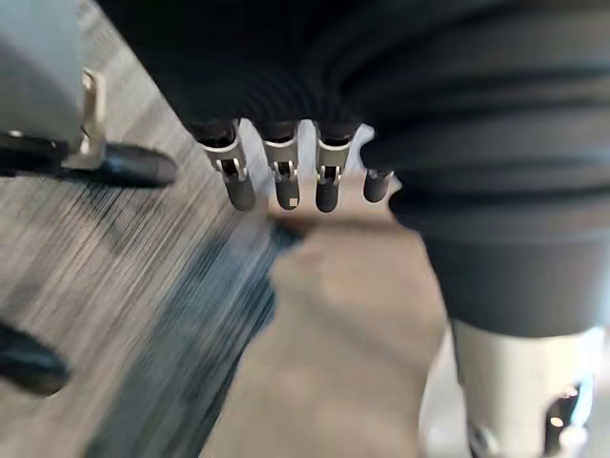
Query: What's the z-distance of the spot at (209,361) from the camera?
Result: ~20.6 in
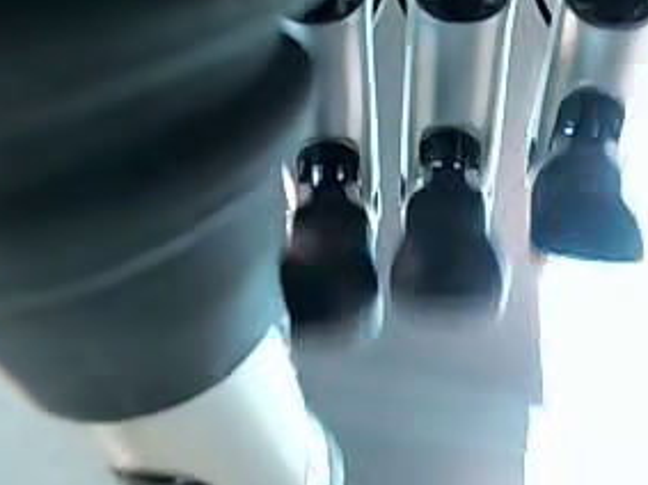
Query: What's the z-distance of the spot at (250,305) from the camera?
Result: ~3.9 in
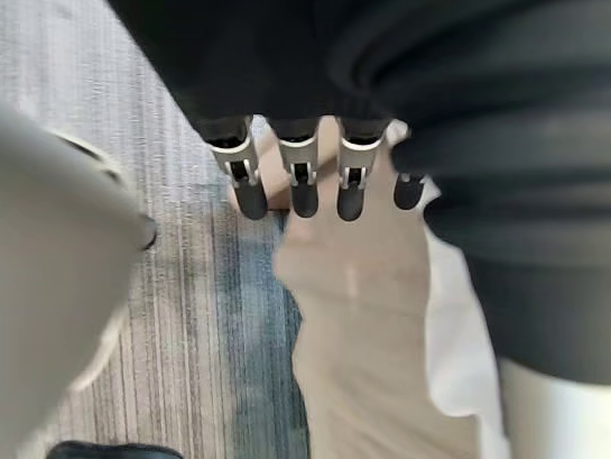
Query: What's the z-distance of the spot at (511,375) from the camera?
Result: ~2.8 in
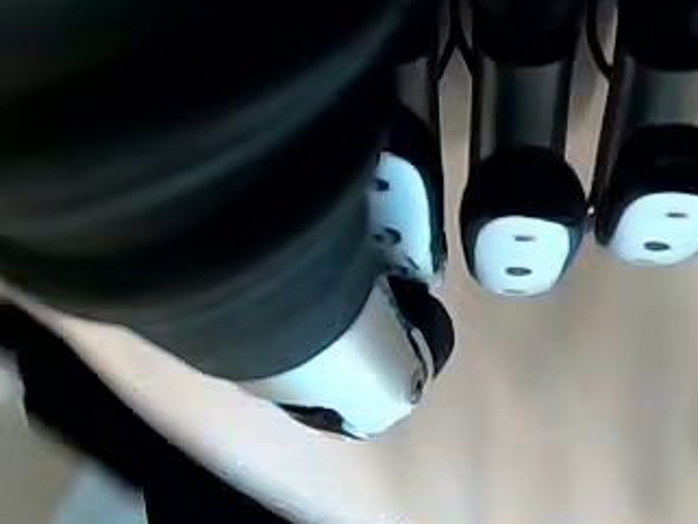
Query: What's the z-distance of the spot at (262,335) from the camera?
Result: ~3.7 in
